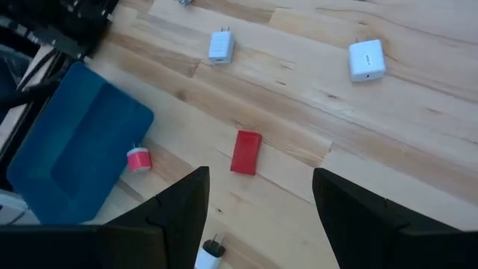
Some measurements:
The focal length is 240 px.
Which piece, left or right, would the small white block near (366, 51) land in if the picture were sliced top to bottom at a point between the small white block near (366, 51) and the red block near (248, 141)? right
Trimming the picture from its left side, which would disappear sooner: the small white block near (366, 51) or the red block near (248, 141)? the red block
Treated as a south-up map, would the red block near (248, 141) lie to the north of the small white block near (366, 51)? yes
